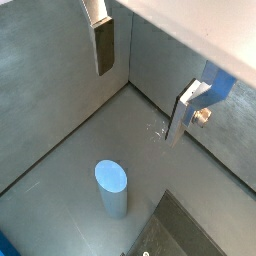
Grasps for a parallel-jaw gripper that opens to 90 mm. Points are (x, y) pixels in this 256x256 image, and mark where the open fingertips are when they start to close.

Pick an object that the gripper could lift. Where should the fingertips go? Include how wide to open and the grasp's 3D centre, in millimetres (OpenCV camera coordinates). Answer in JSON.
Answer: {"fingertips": [[104, 220], [120, 161]], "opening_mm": 66, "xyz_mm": [-17, 61, 216]}

